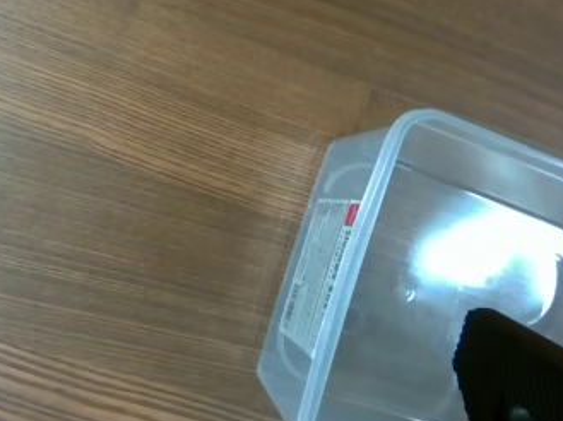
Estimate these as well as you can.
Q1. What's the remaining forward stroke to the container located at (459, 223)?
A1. 24.7 centimeters.

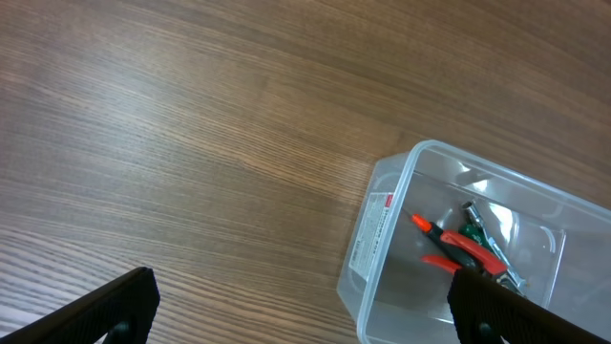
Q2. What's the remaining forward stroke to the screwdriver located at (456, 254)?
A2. 20.7 centimeters.

